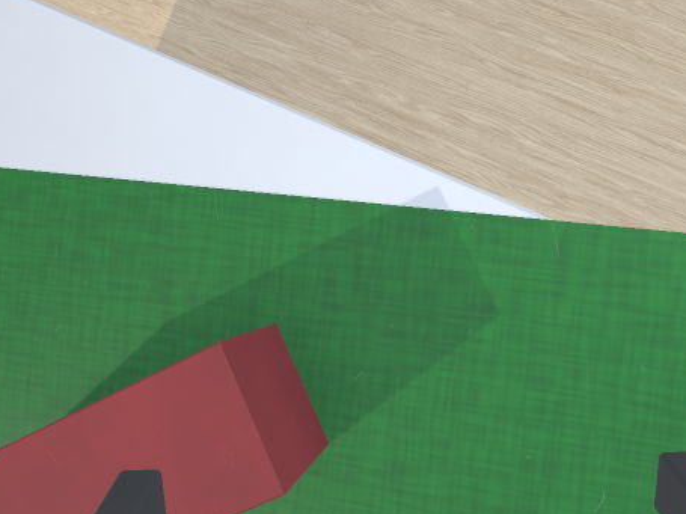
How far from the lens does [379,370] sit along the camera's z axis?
0.875 ft

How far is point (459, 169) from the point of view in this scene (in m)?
0.89

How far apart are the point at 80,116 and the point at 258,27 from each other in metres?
0.73

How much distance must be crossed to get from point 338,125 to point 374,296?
0.70 metres

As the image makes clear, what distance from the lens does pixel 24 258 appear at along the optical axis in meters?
0.31

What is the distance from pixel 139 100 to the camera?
0.975 ft

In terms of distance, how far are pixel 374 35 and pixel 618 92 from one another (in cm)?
37.9

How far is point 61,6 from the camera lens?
3.484 feet

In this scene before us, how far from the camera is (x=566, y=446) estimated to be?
247 mm

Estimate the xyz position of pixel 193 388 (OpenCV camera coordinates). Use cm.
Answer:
(-5.5, 4.8, 22.3)

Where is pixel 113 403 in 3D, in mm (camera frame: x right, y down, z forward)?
(-87, 56, 232)

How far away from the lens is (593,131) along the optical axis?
2.746 ft

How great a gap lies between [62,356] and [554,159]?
73.5cm

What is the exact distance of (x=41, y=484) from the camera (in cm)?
24.0
